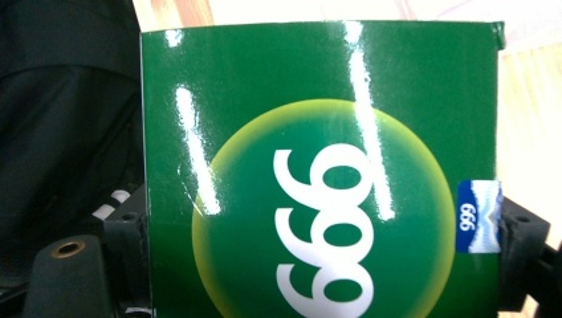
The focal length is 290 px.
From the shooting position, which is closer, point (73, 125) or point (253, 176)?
point (253, 176)

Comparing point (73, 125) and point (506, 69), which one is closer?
point (73, 125)

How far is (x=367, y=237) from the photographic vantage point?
64 mm

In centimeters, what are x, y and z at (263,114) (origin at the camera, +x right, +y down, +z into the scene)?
(-0.4, -1.0, 6.3)

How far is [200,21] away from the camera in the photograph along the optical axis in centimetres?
25.8

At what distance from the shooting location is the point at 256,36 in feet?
0.202

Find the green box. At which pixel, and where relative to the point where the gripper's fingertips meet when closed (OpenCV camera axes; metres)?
(318,172), offset (0.000, -0.003, -0.049)

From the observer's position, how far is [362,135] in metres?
0.063

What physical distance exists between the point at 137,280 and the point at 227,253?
25mm

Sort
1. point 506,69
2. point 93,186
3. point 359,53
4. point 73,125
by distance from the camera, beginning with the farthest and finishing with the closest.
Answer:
point 93,186
point 506,69
point 73,125
point 359,53

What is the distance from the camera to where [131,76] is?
0.945 feet

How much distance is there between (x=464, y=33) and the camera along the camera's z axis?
0.061m

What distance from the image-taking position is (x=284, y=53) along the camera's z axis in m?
0.062

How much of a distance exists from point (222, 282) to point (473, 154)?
64mm

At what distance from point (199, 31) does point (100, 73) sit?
0.250 meters

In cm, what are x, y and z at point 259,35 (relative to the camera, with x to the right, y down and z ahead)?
(-0.5, -2.6, 6.2)

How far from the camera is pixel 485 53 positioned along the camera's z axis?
0.204ft

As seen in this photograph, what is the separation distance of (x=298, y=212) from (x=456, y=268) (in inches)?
1.54
